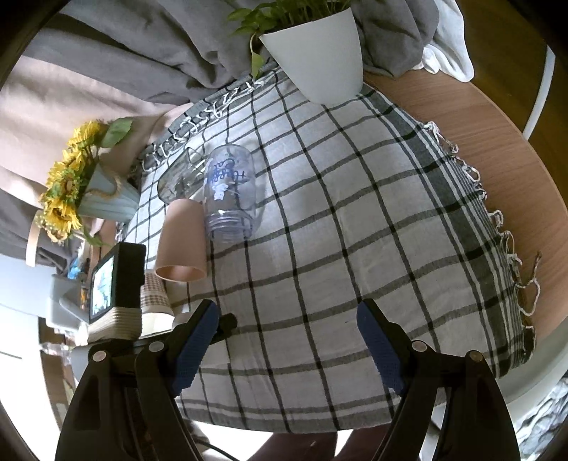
Need depth of pixel [257, 260] from the camera. That's 26.9cm.
Is pixel [131, 156] in excess of 70cm from the lens? Nope
Can you tell me which is farther away, pixel [419, 346] or pixel [268, 95]? The farther one is pixel [268, 95].
From where the camera stands, is pixel [446, 352] or pixel [255, 210] closer? Pretty sure it's pixel [446, 352].
Find the real distance, not the image one, between pixel [257, 260] and pixel [438, 117]. The distance is about 33.1cm.
Depth to pixel [438, 117], please. Approximately 22.2cm.
